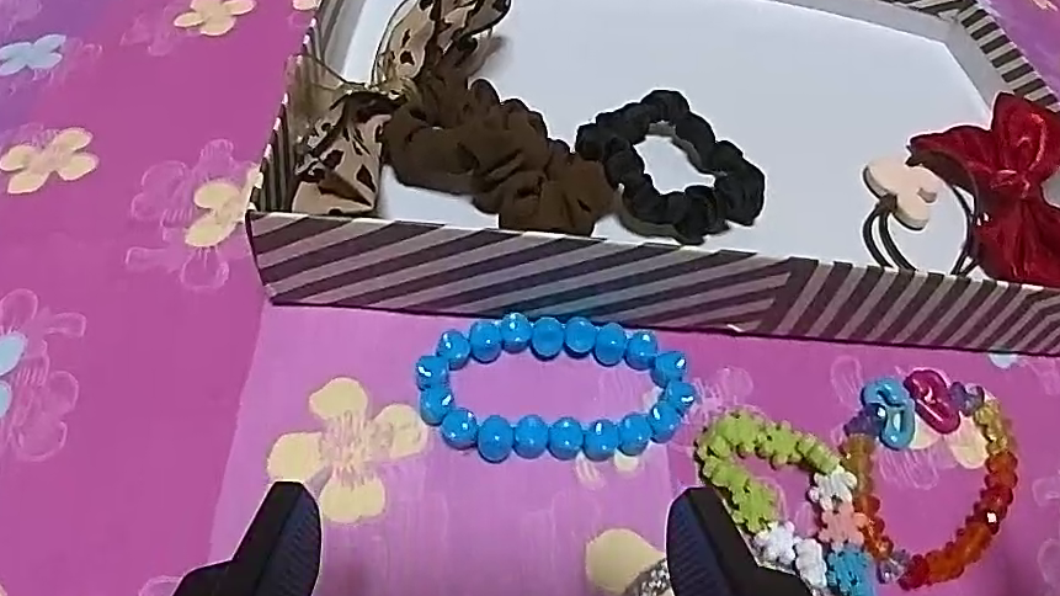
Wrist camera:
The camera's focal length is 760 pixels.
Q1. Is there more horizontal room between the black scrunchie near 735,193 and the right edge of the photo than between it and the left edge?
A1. no

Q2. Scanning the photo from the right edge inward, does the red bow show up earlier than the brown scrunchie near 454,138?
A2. yes

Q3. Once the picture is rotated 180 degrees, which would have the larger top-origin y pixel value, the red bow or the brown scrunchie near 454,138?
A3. the brown scrunchie

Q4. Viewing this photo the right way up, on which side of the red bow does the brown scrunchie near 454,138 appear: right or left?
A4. left

